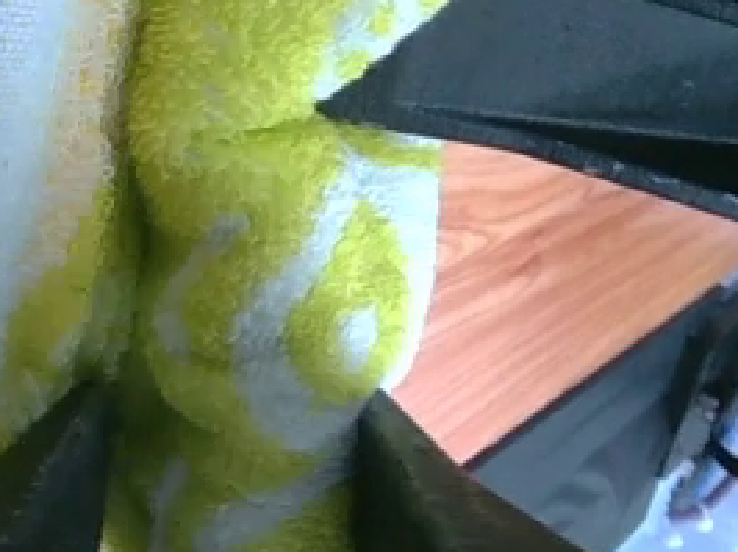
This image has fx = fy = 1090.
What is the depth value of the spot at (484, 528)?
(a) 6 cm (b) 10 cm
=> b
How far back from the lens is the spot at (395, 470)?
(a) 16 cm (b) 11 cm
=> b
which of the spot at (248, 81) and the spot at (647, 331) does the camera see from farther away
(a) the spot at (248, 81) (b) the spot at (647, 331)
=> b
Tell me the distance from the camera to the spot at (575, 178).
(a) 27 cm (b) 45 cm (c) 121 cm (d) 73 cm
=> a
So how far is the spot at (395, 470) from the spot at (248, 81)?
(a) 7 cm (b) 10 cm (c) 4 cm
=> c
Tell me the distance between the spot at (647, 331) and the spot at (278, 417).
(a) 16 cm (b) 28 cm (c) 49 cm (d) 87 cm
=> b
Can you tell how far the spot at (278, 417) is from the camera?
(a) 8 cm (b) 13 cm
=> b
